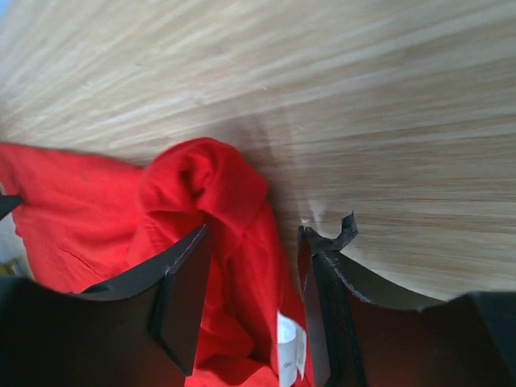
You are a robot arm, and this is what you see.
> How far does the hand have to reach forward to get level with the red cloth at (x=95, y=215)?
0.103 m
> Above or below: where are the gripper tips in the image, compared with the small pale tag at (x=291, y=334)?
Above
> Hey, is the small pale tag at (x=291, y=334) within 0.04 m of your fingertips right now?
No
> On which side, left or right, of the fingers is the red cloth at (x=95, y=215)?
Left
